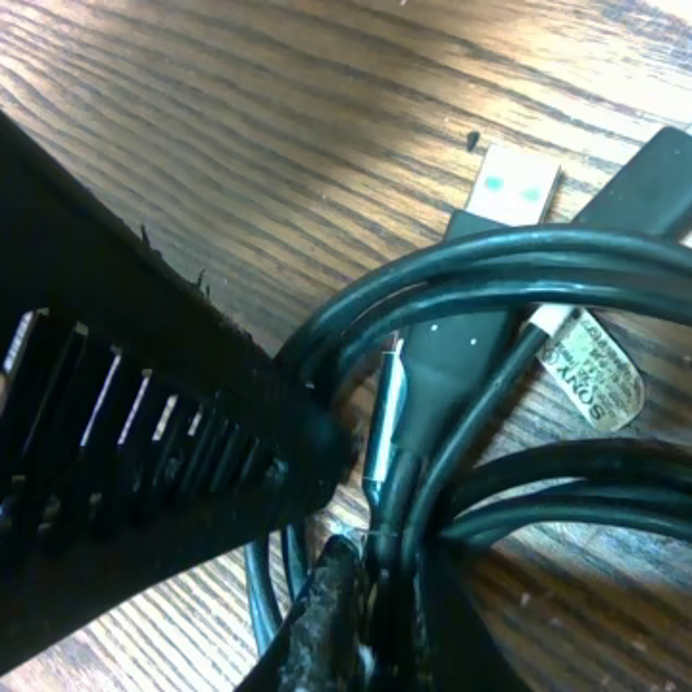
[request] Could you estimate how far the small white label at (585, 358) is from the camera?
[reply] roughly 91 millimetres
